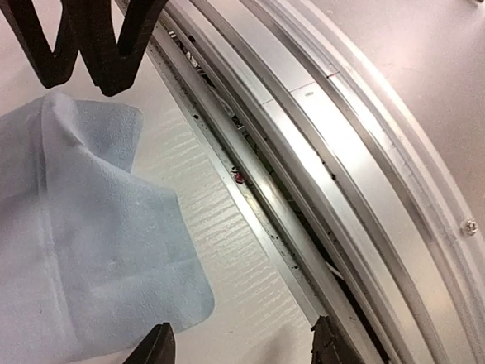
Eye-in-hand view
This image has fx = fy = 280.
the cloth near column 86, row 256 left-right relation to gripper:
Left.
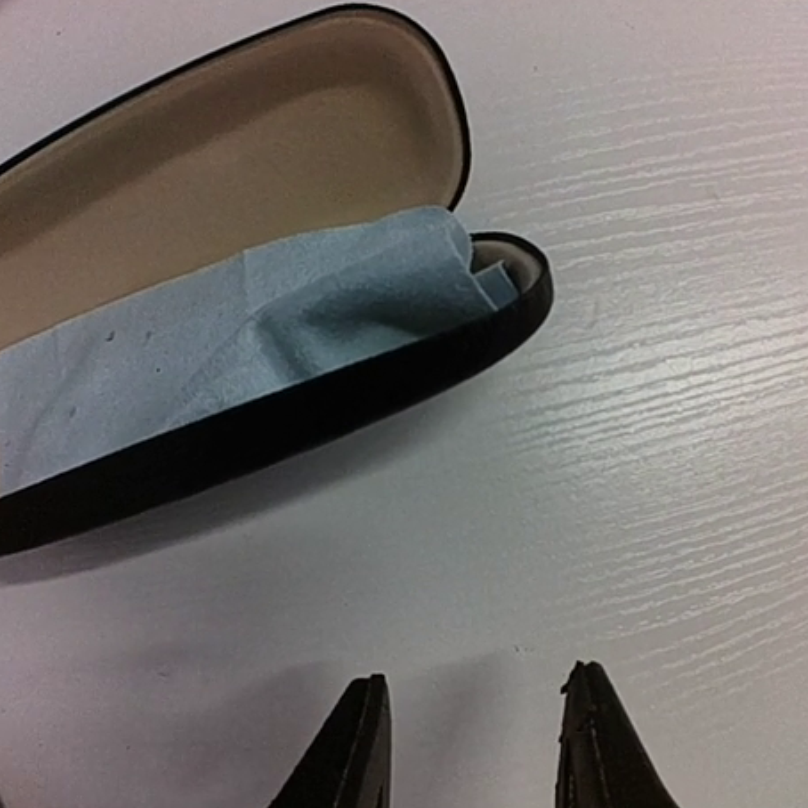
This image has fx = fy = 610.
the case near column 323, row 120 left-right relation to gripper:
Left.
